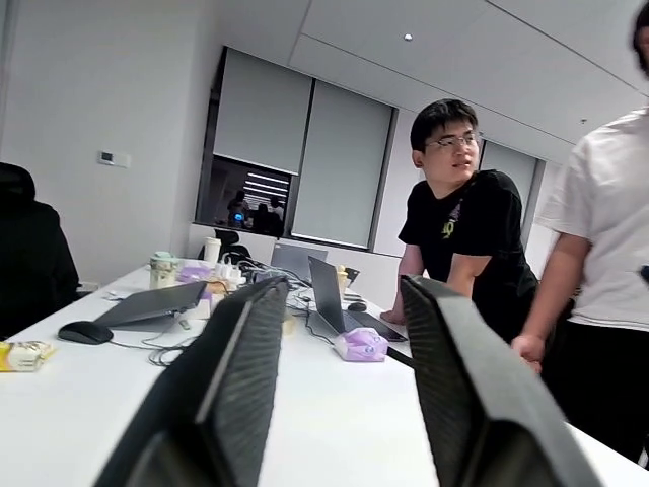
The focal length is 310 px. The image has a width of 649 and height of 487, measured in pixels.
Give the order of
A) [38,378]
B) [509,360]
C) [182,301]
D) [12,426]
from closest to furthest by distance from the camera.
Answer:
1. [509,360]
2. [12,426]
3. [38,378]
4. [182,301]

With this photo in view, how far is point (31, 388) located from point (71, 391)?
56 mm

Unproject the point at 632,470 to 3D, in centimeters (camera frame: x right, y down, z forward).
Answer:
(51.7, 36.1, 51.7)

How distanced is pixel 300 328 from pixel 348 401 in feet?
1.463

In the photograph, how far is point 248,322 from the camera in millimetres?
70

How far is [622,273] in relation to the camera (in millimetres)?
738

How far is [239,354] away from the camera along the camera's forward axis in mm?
64

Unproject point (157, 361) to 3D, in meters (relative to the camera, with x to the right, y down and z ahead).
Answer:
(-0.359, 0.199, 0.624)

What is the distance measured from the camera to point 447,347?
64mm

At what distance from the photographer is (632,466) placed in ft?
1.743

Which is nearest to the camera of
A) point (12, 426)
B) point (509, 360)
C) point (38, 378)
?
point (509, 360)

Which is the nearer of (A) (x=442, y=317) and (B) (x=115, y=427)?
(A) (x=442, y=317)

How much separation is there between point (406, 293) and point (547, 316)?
95.4 cm

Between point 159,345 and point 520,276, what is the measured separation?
40.44 inches

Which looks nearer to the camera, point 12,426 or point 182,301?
point 12,426

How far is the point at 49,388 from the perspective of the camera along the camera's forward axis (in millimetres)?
478

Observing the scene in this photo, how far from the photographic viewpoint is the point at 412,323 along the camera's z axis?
8.6 cm

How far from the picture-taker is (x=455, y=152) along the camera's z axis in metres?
0.904

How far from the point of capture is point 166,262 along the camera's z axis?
3.534 ft

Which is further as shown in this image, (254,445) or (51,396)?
(51,396)

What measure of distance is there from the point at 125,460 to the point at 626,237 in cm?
101.4

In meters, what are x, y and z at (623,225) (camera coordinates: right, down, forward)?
(0.703, -0.091, 0.748)

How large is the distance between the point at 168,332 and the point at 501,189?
1012 millimetres
